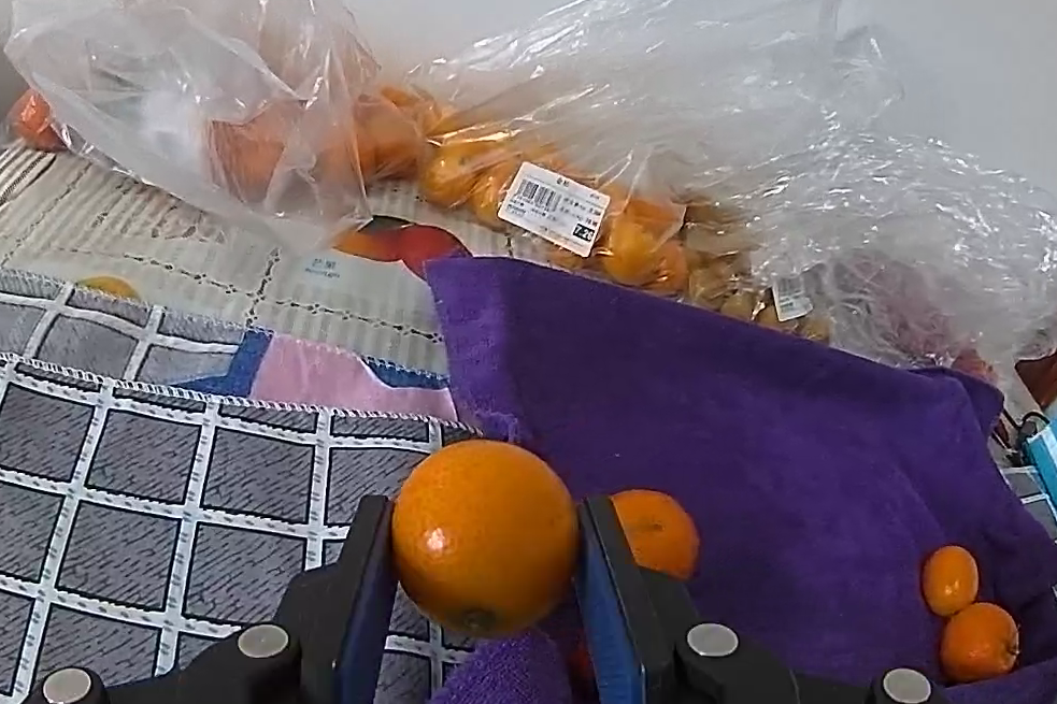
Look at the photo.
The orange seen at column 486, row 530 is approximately 3.0 cm in width.
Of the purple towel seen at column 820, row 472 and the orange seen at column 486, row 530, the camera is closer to the orange.
